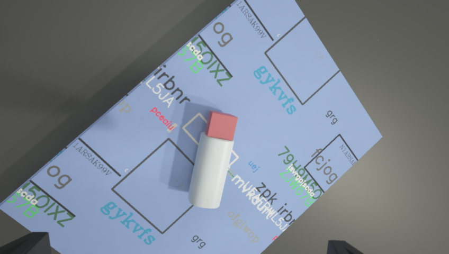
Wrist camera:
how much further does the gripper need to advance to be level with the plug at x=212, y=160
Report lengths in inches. 2.8 in or so.
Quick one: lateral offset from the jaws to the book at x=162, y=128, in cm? Best guess: 2.6 cm left.
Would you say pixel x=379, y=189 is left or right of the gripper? I'm going with right.
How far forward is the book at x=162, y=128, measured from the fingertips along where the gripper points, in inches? The book at x=162, y=128 is 3.3 in ahead.
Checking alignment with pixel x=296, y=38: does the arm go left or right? Right, that's it.
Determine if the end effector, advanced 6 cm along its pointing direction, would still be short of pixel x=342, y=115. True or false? True.
